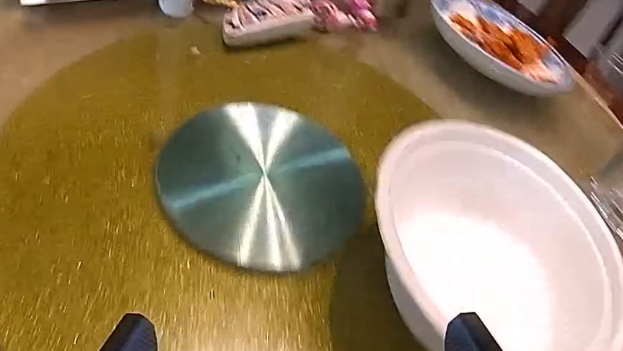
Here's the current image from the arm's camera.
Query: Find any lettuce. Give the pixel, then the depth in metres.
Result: I can't see the lettuce here.
Query: Give a pixel on the gold turntable mat, and its distance along the optical axis in metres.
Result: <91, 232>, 0.204 m
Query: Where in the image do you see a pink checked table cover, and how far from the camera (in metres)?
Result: I don't see the pink checked table cover anywhere in the frame.
Query: Give a pixel on the table, and its distance along the optical axis in metres.
Result: <105, 32>, 0.326 m
Query: Set the gripper width for the round silver disc at <261, 185>: how wide is it? Tell me briefly.
Result: Best guess: 0.120 m.
Query: Find a white bowl. Give the pixel, then the depth in metres.
Result: <502, 246>, 0.243 m
